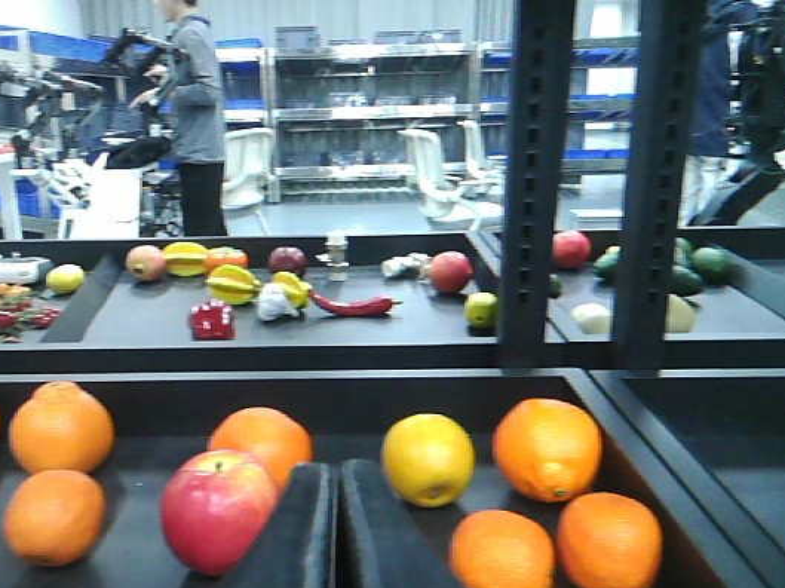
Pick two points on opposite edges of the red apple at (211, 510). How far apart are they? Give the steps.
Actual size ≈ 9.1 cm
Endpoints: (178, 558), (251, 456)
Apparent size = sqrt((251 - 178)^2 + (558 - 456)^2) = 125 px
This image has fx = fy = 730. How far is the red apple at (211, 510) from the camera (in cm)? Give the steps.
Distance = focal length * actual size / apparent size = 730 * 9.1 / 125 = 53.1 cm
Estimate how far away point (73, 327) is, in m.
1.220
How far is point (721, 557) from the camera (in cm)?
50.2
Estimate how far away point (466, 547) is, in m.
0.533
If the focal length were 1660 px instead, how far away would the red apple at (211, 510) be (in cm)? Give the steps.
Distance = focal length * actual size / apparent size = 1660 * 9.1 / 125 = 120.8 cm
